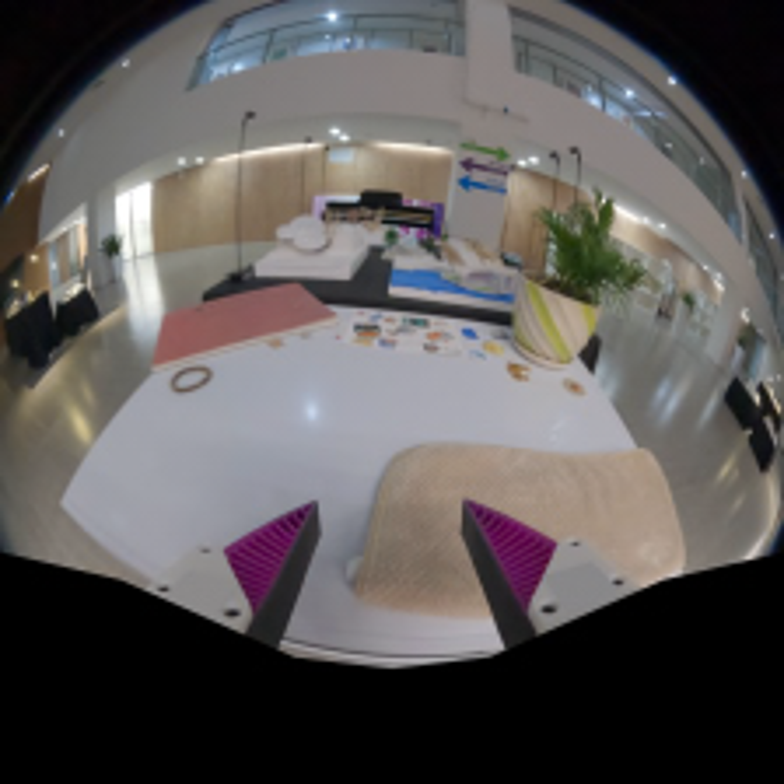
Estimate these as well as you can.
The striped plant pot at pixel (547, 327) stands 0.132 meters high.
